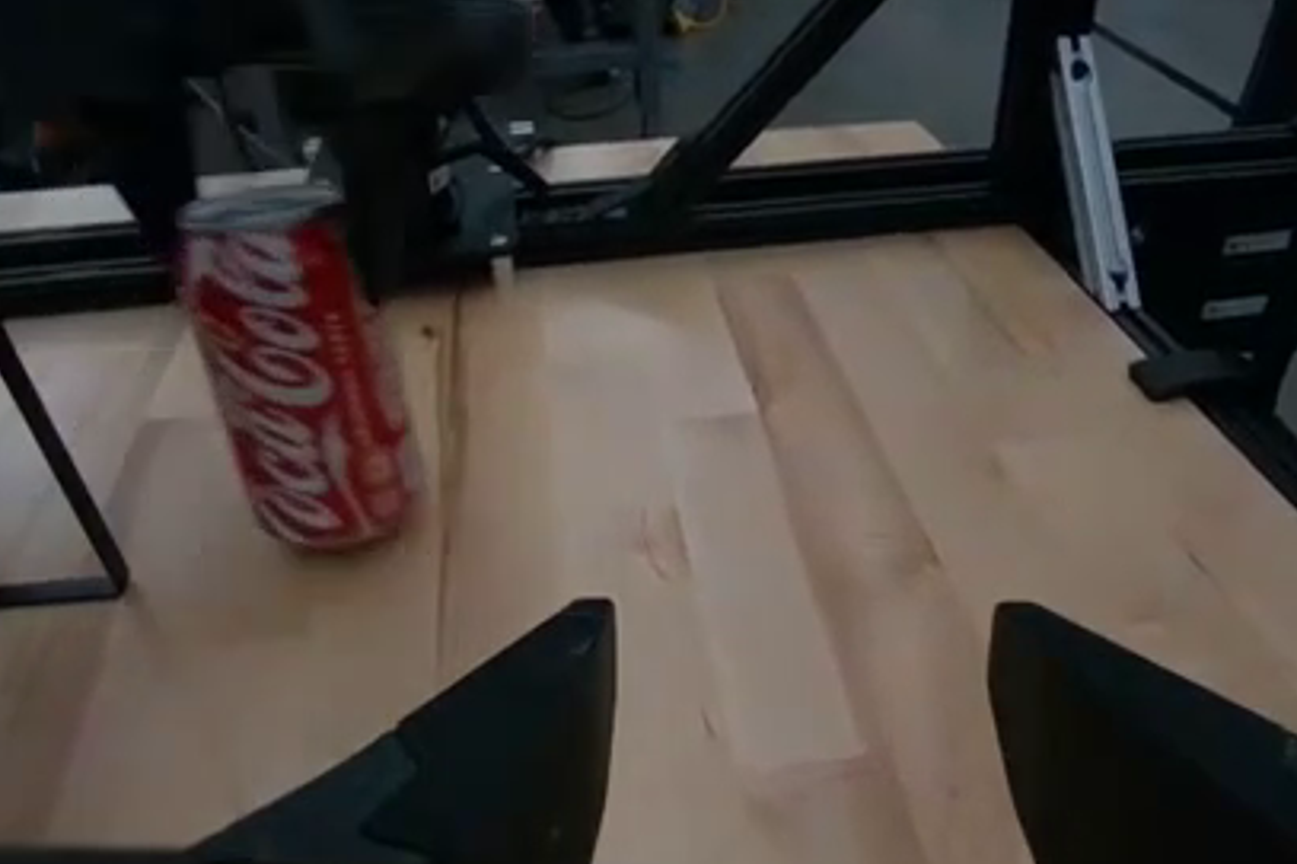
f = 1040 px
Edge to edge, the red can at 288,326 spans 0.062 m.
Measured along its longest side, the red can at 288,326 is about 0.128 m.
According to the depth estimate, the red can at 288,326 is 0.336 m from the camera.
